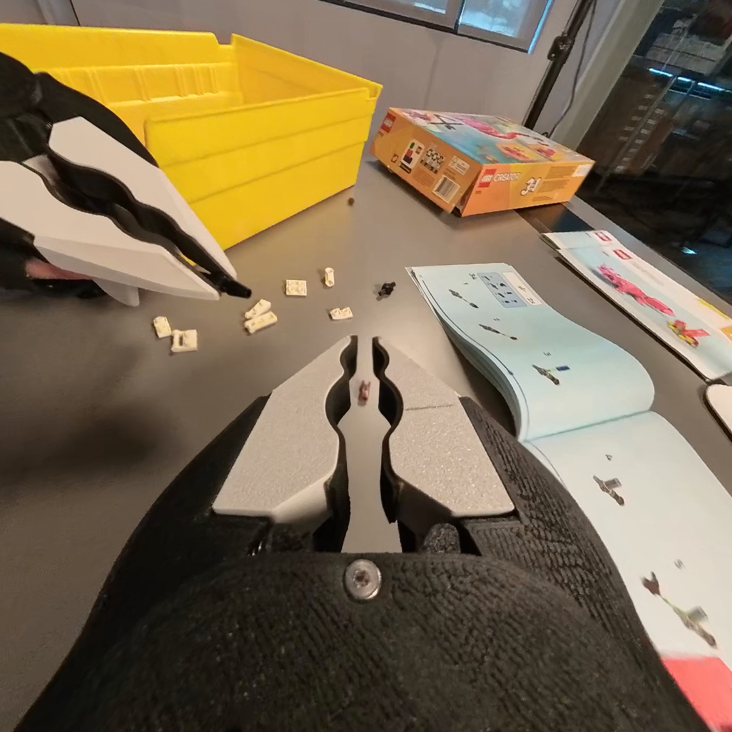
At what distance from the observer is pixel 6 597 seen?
11.7cm

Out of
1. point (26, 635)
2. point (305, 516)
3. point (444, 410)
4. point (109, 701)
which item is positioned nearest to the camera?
point (109, 701)

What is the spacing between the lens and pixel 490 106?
2.733 meters

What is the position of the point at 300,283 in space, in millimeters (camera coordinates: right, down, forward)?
(-55, -69, 256)

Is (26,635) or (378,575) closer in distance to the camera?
(378,575)

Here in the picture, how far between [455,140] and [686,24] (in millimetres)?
3685

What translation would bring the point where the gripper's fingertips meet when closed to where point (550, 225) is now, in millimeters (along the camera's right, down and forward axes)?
(262, -185, 283)

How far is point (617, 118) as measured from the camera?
2.671 metres

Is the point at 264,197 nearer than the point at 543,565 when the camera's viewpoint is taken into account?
No

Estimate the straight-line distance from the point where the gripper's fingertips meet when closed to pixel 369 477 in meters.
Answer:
0.077

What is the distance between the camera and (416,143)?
40.5 cm

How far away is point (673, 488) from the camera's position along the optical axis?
0.634ft

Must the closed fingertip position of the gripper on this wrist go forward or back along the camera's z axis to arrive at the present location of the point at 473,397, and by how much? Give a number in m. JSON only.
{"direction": "forward", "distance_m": 0.065}

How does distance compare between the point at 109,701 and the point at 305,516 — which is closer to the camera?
the point at 109,701

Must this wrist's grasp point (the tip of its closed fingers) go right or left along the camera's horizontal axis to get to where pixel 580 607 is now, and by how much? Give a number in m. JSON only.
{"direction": "right", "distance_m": 0.035}

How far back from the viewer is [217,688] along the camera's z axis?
0.040 meters

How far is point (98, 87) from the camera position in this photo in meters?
0.291

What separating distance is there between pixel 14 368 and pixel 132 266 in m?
0.119

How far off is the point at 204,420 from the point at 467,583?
16.5 cm

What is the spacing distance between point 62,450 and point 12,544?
0.134 feet

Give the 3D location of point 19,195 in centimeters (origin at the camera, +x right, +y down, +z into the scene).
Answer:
(-13.5, -6.7, 12.0)

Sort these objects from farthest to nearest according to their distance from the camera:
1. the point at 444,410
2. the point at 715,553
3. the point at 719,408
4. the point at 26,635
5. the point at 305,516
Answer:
the point at 719,408, the point at 715,553, the point at 26,635, the point at 444,410, the point at 305,516

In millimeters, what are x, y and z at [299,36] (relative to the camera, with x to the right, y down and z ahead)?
(-449, -2240, 2085)

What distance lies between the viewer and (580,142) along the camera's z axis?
290.4 centimetres

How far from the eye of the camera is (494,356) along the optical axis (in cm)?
21.7

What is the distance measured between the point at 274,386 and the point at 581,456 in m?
0.199

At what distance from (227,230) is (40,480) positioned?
20.6cm
